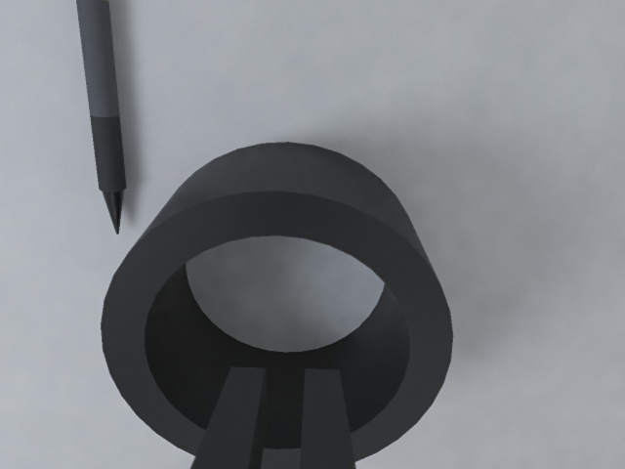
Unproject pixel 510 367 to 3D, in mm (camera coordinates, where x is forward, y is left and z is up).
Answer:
(198, -83, -56)

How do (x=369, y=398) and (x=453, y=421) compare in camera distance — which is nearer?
(x=369, y=398)

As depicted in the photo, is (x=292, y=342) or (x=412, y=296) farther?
(x=292, y=342)

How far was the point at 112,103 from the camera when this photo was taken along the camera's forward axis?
5.73 inches

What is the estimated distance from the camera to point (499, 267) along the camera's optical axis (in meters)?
0.18

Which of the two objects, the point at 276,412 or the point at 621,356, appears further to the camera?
the point at 621,356

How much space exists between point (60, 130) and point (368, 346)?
0.13 m

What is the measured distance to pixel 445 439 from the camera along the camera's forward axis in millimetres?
216

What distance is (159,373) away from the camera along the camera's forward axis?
5.63 inches

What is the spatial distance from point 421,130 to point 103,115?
0.333ft

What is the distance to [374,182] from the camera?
150mm

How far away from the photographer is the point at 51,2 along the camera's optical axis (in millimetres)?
140

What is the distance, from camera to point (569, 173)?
0.16 meters

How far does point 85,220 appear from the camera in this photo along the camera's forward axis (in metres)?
0.17

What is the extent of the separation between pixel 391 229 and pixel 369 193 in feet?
0.06

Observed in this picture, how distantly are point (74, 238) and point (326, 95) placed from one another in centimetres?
10.5

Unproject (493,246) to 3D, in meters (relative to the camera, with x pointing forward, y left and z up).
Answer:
(0.174, -0.067, -0.005)
